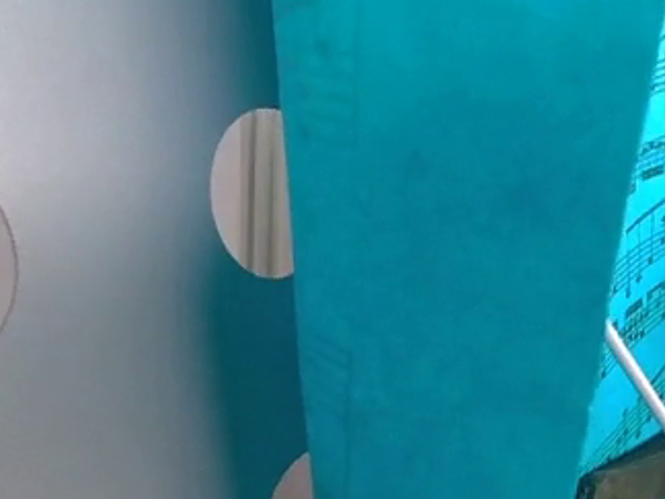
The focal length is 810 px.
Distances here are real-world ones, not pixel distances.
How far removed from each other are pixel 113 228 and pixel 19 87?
1.6 centimetres

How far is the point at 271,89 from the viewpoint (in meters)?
0.099

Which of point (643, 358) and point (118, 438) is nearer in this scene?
point (118, 438)

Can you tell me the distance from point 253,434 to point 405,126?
47mm

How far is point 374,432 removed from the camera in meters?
0.073

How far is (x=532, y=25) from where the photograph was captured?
6.0 cm

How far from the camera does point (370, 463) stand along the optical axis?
7.4 cm

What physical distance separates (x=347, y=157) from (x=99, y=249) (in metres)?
0.028

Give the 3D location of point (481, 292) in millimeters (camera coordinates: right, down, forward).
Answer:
(12, 4, 65)

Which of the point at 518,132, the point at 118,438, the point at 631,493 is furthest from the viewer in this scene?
the point at 631,493

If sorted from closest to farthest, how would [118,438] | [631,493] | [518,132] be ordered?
[518,132] → [118,438] → [631,493]

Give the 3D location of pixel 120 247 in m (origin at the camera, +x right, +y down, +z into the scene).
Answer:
(-0.022, 0.000, 0.085)

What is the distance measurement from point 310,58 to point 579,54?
1.04 inches

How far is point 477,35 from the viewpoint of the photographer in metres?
0.063

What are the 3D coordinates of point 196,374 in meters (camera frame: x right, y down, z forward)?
(-0.016, 0.014, 0.092)

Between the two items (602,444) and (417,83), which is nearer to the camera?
(417,83)

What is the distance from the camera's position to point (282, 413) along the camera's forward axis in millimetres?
102

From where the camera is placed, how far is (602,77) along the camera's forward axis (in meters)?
0.057

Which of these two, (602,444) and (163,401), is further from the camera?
(602,444)

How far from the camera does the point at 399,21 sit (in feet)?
0.223

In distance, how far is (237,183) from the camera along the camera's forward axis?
9.6 cm
